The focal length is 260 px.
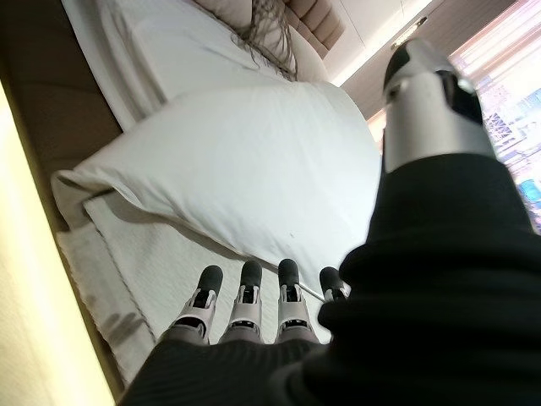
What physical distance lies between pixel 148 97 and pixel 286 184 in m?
0.359

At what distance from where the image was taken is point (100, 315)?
36.9 centimetres

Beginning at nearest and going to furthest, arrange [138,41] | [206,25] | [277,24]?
1. [138,41]
2. [206,25]
3. [277,24]

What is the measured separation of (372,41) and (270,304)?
2.798m

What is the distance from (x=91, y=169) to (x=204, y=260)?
0.214m

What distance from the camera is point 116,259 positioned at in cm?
38.8

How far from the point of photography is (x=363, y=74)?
9.066ft

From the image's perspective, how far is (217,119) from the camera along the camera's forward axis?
47.6 cm

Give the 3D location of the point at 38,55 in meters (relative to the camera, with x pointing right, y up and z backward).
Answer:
(-0.495, 0.330, -0.570)

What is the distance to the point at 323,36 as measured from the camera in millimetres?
1994

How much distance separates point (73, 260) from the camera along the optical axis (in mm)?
402

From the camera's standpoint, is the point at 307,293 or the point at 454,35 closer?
the point at 307,293

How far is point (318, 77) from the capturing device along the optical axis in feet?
5.394

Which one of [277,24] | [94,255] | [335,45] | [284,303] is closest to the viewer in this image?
[284,303]

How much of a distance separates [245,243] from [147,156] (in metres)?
0.204

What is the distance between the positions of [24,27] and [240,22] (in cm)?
75.6

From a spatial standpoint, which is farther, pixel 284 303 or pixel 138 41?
pixel 138 41

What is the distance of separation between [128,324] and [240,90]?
48.3cm

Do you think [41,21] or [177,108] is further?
[41,21]

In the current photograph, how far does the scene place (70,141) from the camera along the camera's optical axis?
20.65 inches

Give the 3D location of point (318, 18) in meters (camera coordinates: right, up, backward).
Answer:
(0.369, 1.286, -1.791)

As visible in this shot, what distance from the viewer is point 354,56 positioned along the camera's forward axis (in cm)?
247.7

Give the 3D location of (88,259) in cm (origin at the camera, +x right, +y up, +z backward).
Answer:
(-26.2, -8.0, -38.8)
